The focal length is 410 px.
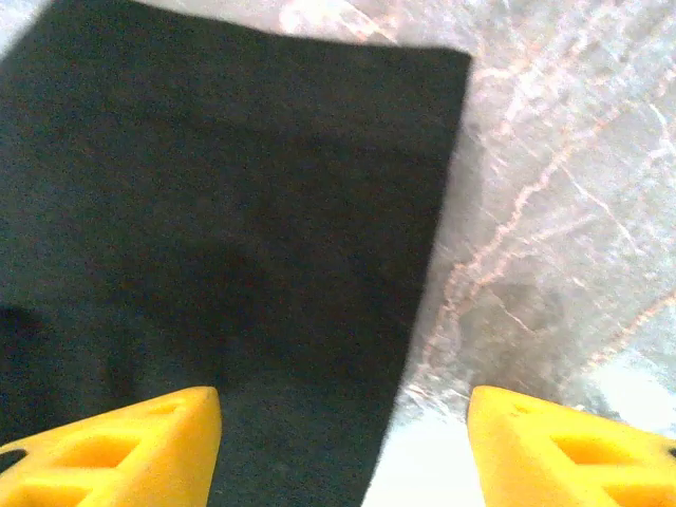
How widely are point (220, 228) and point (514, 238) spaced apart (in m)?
0.066

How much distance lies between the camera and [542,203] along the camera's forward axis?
0.085m

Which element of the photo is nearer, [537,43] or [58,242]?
[537,43]

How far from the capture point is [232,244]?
9.6 cm

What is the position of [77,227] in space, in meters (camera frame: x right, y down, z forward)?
(-0.066, -0.006, 0.102)

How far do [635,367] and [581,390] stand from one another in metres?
0.012

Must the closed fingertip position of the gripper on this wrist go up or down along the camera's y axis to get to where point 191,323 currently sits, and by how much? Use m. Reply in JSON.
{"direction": "up", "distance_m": 0.017}

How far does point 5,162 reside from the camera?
10.2cm

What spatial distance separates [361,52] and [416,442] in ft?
0.291

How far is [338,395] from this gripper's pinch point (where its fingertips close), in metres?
0.006

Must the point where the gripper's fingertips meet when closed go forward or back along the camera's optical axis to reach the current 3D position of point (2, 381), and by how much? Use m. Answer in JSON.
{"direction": "forward", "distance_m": 0.017}

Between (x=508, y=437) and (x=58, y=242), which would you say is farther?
(x=58, y=242)

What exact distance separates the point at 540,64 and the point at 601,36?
12 mm

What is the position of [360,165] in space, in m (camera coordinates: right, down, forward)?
(0.004, -0.018, 0.089)

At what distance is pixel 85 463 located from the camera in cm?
7.0

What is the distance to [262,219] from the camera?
0.094 metres

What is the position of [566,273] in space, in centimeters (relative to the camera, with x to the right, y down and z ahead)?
(4.7, 0.5, 8.6)

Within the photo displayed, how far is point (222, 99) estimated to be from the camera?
0.091 metres

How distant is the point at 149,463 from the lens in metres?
0.063

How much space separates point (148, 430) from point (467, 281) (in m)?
0.068

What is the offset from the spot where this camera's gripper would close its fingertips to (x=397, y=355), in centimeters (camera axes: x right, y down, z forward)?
(1.2, -1.1, 0.2)

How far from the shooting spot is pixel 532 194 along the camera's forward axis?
0.278 ft

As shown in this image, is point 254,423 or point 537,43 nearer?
point 537,43

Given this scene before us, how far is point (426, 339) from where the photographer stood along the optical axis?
3.68 inches

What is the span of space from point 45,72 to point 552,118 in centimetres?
11.4
